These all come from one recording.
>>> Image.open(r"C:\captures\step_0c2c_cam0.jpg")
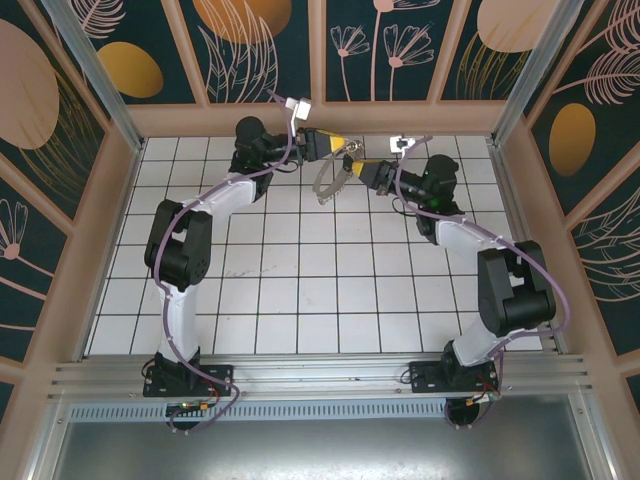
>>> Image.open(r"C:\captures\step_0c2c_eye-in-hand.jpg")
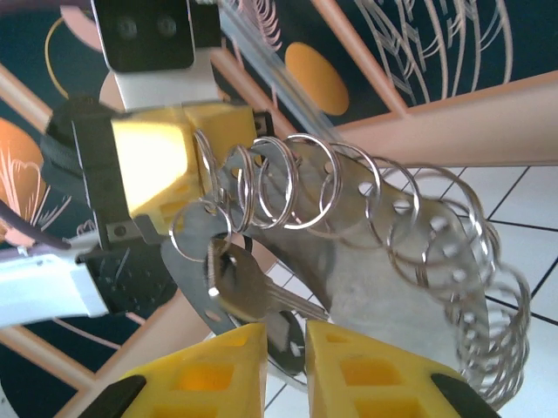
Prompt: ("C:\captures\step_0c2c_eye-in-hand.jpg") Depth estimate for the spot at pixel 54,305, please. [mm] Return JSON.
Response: {"value_mm": 274}

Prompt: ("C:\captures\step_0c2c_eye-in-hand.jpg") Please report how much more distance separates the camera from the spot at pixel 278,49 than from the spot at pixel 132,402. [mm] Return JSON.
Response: {"value_mm": 675}

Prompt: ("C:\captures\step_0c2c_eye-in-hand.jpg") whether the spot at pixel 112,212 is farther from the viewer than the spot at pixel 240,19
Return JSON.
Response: {"value": false}

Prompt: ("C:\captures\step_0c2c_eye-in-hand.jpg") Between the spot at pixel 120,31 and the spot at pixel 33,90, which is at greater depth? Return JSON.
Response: {"value": "spot at pixel 33,90"}

